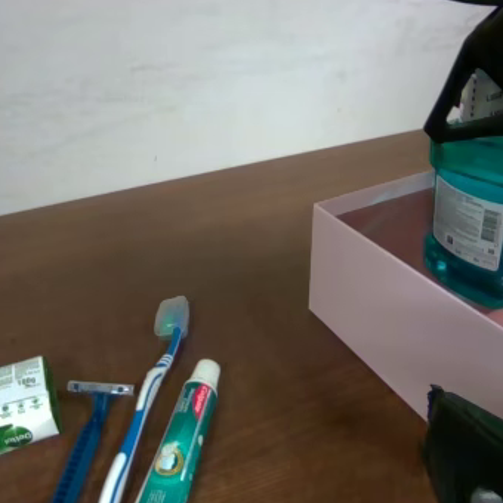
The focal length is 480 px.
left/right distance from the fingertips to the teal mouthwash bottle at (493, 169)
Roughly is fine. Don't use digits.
right nineteen centimetres
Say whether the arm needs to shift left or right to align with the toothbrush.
left
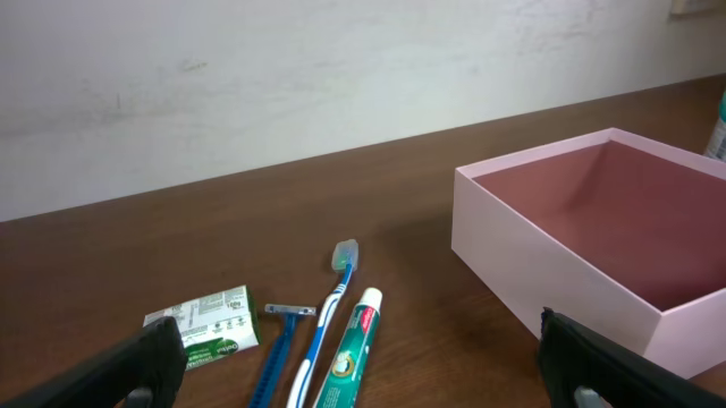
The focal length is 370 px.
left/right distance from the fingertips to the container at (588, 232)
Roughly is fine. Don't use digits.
right twenty-four centimetres
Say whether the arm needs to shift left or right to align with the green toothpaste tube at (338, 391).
left
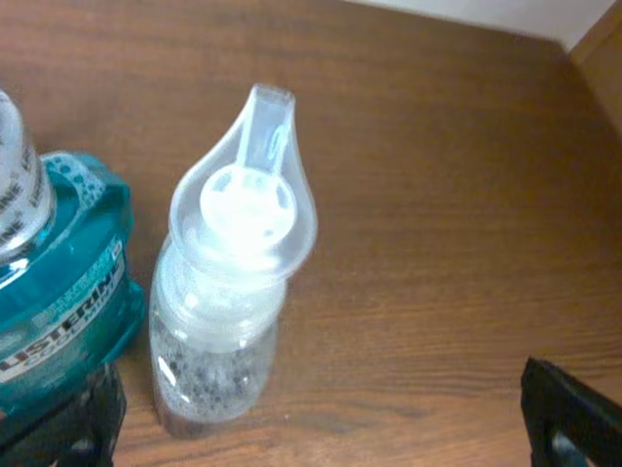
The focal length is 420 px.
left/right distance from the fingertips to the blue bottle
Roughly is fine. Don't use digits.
left eight centimetres
